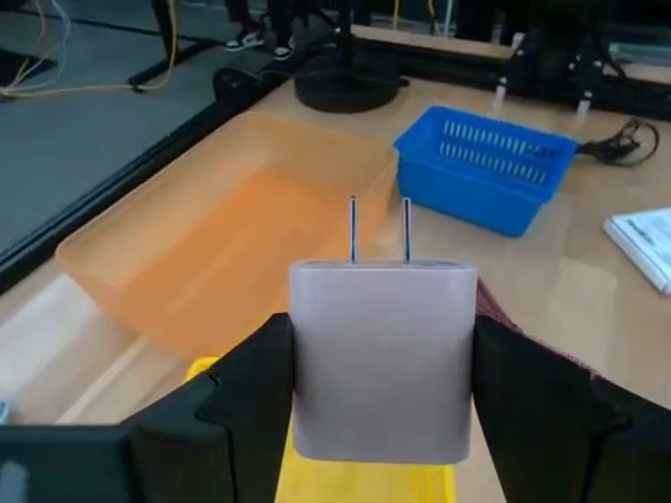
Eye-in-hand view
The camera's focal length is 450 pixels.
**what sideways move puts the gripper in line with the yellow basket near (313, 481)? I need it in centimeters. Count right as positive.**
-2

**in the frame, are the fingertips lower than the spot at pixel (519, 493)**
no

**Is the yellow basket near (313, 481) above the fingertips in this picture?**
no

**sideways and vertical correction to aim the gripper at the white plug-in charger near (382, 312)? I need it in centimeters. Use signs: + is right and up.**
(+0, +1)

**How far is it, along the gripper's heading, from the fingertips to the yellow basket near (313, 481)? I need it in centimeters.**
12

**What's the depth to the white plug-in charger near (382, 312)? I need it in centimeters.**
10

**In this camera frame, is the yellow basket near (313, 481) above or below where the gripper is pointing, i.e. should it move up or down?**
down

